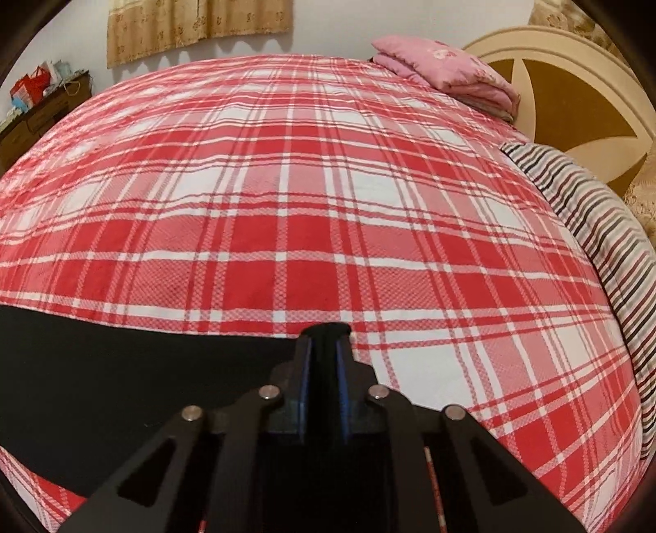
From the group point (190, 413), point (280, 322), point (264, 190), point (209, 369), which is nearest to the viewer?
point (190, 413)

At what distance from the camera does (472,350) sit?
0.441 ft

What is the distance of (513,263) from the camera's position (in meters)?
0.185

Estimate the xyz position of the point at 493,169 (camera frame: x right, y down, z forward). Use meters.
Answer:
(0.256, -0.162, 0.286)

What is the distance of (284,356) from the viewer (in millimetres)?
120

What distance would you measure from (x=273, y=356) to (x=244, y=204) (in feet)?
0.410

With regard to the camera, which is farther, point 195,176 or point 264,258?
point 195,176

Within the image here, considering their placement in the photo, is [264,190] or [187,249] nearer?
[187,249]

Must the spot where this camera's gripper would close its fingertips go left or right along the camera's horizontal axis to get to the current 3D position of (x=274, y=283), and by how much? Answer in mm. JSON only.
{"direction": "left", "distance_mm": 28}

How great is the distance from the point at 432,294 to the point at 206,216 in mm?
174

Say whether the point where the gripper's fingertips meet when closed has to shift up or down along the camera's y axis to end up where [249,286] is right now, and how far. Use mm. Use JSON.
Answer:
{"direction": "up", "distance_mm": 32}

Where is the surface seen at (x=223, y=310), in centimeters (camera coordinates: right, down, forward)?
(-5.6, 1.8, 13.9)

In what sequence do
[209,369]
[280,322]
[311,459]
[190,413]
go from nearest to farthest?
[190,413] → [311,459] → [209,369] → [280,322]

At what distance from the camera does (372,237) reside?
18.2cm

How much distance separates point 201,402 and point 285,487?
0.055m

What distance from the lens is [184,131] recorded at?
0.260 meters

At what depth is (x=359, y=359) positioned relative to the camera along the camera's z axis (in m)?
0.129

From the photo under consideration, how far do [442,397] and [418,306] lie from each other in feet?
0.194

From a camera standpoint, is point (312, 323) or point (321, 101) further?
point (321, 101)

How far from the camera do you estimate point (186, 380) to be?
0.342 ft

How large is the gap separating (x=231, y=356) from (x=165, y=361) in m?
0.037

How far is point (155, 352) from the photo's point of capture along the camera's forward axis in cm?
10.9

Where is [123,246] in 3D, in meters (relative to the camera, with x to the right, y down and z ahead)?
(-0.157, -0.026, 0.157)

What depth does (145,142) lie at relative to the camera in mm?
248

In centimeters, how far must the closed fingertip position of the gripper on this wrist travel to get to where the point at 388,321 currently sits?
4.3

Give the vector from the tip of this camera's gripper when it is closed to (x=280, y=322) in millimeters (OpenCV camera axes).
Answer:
(-23, -12, 10)

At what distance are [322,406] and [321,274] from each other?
81mm
